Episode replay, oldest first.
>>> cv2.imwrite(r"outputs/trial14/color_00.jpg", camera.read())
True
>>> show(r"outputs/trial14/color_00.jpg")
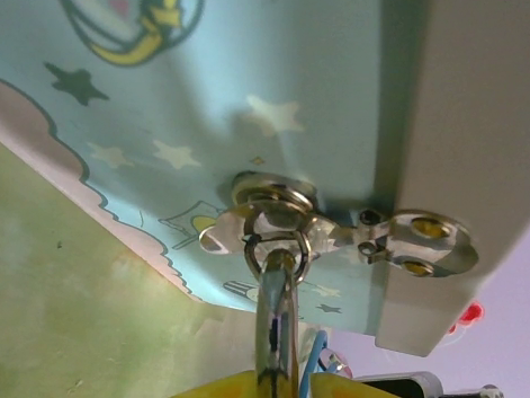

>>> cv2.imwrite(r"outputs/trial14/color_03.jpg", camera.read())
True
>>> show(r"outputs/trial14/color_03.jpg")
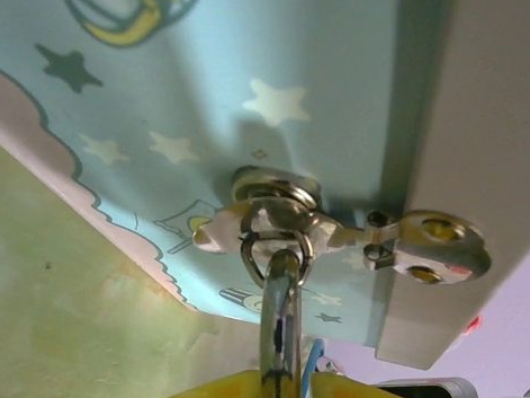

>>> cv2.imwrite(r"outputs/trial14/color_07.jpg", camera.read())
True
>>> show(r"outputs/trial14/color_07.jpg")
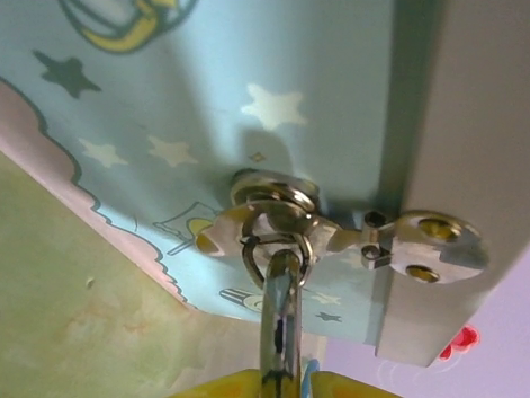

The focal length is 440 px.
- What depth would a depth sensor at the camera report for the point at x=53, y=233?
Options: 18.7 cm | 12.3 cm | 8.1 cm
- 8.1 cm
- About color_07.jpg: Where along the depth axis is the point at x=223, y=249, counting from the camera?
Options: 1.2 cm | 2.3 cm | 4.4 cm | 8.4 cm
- 8.4 cm
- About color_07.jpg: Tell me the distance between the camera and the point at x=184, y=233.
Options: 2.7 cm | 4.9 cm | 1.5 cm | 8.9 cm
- 8.9 cm
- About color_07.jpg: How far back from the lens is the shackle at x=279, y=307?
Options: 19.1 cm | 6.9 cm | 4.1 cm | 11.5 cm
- 6.9 cm
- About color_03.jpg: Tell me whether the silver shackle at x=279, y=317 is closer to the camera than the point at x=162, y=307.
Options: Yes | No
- Yes
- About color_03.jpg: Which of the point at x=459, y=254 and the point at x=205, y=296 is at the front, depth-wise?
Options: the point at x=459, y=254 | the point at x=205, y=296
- the point at x=459, y=254
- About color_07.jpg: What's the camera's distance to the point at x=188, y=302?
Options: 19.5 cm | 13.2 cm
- 13.2 cm
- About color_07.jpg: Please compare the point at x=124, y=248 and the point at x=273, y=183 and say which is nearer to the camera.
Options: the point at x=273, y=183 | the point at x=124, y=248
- the point at x=273, y=183
